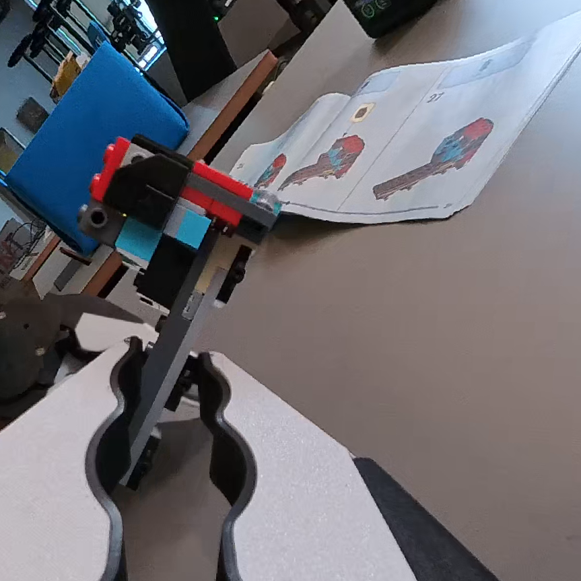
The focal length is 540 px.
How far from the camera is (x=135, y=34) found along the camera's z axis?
3.362m

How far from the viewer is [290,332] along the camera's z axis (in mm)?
322

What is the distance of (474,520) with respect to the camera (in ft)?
0.558

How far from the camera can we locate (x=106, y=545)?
68 millimetres

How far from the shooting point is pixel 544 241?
0.789 feet
